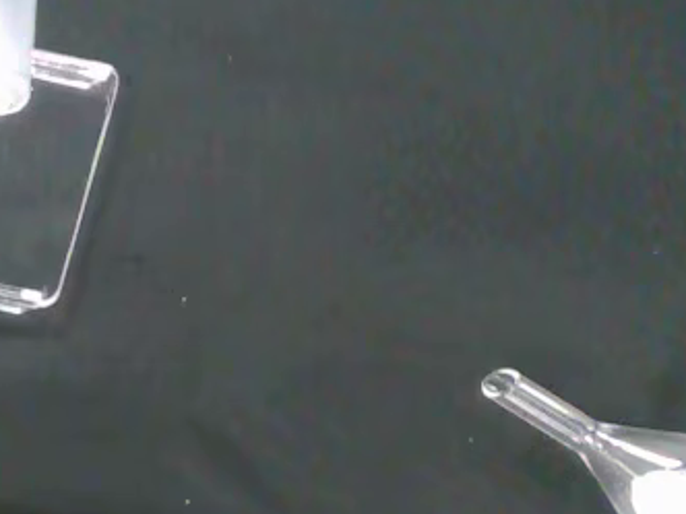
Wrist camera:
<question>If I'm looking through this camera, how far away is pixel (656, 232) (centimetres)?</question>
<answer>The camera is 45.2 centimetres from pixel (656, 232).</answer>
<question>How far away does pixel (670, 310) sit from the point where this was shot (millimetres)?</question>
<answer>Roughly 437 millimetres from the viewpoint.</answer>
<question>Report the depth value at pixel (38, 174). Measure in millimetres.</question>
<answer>Depth: 421 millimetres.</answer>
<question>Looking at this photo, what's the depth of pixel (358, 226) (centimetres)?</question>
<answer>Maybe 43.3 centimetres.</answer>
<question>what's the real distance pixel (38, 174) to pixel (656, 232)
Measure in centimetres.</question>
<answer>Roughly 21.3 centimetres.</answer>
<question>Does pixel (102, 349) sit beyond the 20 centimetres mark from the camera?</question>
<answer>yes</answer>
